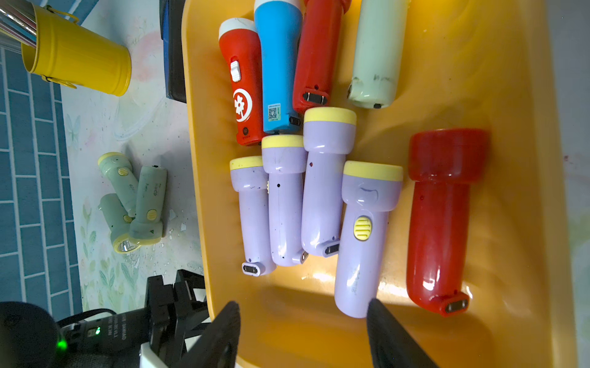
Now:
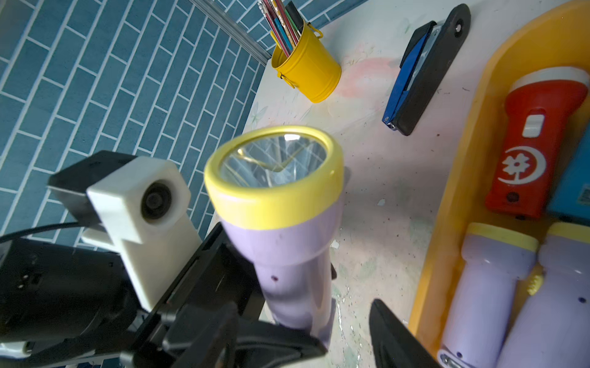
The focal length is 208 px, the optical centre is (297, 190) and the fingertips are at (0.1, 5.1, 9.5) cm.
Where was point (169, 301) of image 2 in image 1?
out of view
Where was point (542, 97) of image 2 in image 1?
[231, 46]
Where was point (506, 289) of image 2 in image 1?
[258, 198]
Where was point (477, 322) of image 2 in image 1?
[252, 231]
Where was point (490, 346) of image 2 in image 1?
[263, 241]
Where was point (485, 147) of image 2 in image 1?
[223, 99]
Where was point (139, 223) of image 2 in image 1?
out of view
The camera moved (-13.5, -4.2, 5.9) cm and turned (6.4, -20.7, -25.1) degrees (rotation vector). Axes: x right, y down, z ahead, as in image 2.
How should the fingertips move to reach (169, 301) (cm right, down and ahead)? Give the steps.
Same point in image 1: out of view, so can't triangulate
Depth: about 13.0 cm
Right of the camera: about -8.1 cm
Down from the camera: about 6.5 cm
From the fingertips = (right, down, depth) - fingertips = (-8.1, 6.5, 13.0) - (0.1, 5.1, 9.5) = (-8.2, 1.4, 3.5) cm
Is that point where the fingertips would close? no
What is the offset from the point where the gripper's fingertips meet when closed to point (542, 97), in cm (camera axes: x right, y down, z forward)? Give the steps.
Same point in image 1: (231, 46)
Lens distortion: small
Without the rotation = (231, 46) rotated by (-6.4, 20.7, 25.1) degrees = (365, 80)
Shift in x = 365 - 542 = -177 px
Pixels from centre = 365 - 297 = 68 px
Depth = (focal length * move right - pixels from centre * move ahead) / shift = (208 * (-13.5) - 68 * 5.9) / (-177) = (-2808 - 401.2) / (-177) = -3209.2 / (-177) = 18.1 cm
Right of the camera: about 21.4 cm
Down from the camera: about -7.7 cm
From the fingertips = (right, down, depth) - fingertips = (21.4, -7.7, 18.1) - (0.1, 5.1, 9.5) = (21.3, -12.8, 8.6) cm
Is that point where the fingertips would close? no
